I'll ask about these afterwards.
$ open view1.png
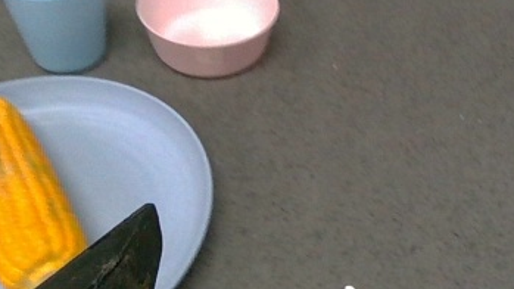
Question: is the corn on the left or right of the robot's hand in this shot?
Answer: left

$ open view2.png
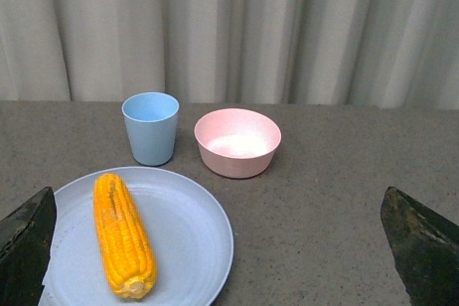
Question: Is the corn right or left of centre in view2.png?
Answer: left

